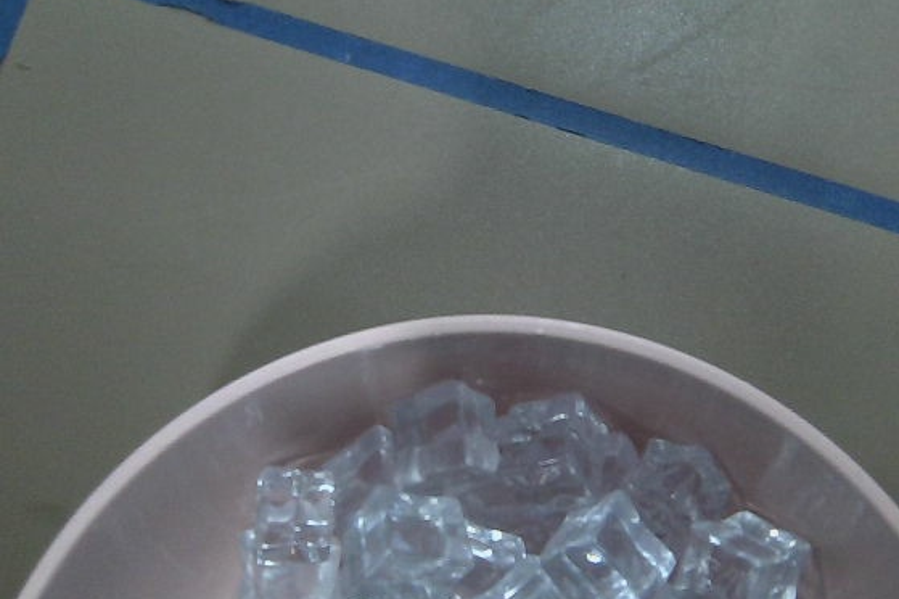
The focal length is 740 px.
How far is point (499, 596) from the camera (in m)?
0.180
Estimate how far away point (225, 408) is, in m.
0.143
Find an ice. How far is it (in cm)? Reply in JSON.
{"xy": [605, 562], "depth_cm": 18.3}
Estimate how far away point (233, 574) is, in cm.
19.6
